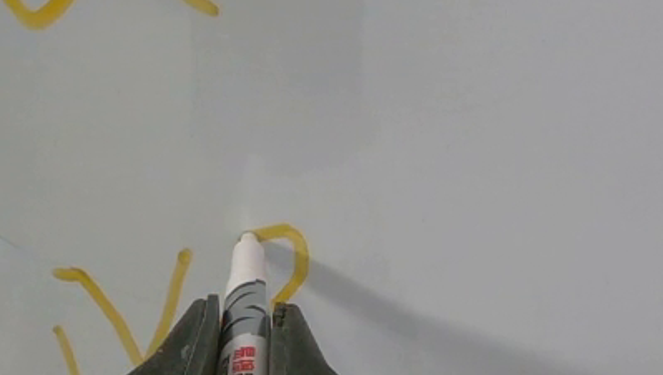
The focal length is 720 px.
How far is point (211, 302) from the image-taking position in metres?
0.146

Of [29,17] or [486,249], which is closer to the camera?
[29,17]

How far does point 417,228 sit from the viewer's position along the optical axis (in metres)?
0.187

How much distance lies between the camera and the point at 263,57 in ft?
0.542

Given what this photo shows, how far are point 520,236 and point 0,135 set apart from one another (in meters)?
0.133

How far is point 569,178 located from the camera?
18.2 cm

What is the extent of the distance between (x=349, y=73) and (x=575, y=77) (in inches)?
2.03

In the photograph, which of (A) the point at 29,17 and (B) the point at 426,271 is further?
(B) the point at 426,271

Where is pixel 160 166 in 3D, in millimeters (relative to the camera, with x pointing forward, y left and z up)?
(176, 42, 5)

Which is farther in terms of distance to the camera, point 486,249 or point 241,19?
point 486,249

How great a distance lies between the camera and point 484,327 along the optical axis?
0.662ft

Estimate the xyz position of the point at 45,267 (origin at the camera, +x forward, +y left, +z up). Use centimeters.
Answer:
(18.8, 7.7, -2.2)

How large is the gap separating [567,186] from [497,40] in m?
0.042

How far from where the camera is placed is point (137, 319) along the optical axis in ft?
0.643

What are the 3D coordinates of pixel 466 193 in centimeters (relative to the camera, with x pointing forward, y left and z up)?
(18.3, -3.3, -0.2)

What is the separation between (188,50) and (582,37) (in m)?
0.088

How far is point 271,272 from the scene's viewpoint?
0.626 ft

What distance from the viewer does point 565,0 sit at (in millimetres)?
163

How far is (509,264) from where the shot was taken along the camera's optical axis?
0.192 m

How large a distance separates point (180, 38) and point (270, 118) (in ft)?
0.091
